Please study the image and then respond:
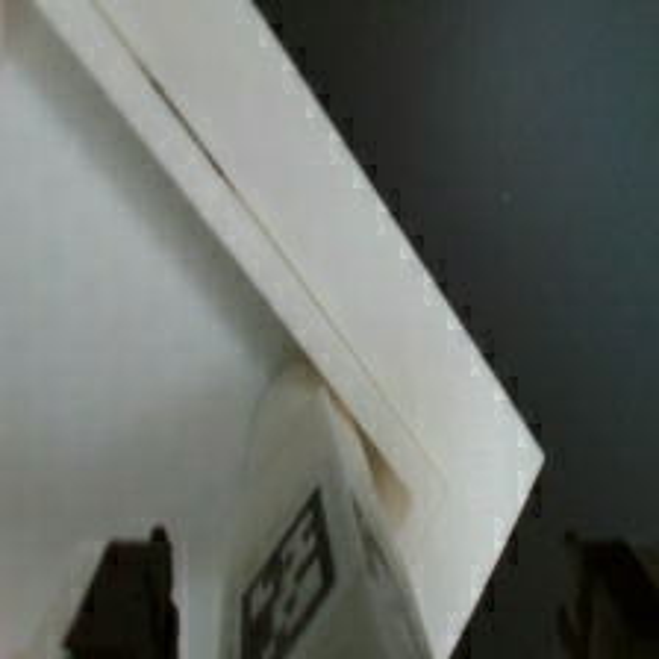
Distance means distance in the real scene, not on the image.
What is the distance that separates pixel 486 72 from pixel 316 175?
0.063 metres

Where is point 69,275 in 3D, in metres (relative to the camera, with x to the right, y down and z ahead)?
(-0.070, -0.007, 0.123)

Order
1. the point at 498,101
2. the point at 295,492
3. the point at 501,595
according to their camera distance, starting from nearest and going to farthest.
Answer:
the point at 295,492
the point at 498,101
the point at 501,595

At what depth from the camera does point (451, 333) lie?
0.379 ft

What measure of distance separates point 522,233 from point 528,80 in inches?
1.02

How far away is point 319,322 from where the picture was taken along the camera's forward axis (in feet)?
0.358

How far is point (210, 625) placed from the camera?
0.143 metres

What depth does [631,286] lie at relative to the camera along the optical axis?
0.155 metres

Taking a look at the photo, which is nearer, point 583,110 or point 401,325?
point 401,325

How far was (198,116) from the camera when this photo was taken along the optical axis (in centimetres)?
9.9

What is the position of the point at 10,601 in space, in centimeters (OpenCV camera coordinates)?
(-9.3, 4.5, 13.2)

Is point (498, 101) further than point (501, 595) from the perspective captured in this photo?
No

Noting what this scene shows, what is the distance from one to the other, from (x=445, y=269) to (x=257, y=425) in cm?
6.3

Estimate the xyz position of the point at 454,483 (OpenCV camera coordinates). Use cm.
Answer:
(3.1, 2.3, 12.1)

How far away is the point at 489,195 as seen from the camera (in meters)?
0.143

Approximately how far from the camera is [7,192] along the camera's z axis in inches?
4.65

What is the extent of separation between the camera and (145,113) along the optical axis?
9.7 cm

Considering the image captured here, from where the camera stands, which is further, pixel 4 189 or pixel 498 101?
pixel 498 101

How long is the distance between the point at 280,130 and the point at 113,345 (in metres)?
0.061

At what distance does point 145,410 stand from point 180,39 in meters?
0.062

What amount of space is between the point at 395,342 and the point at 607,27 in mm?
91

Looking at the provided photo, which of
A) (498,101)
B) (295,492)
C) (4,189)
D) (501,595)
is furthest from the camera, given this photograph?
(501,595)

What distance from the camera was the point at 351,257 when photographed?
0.108 metres
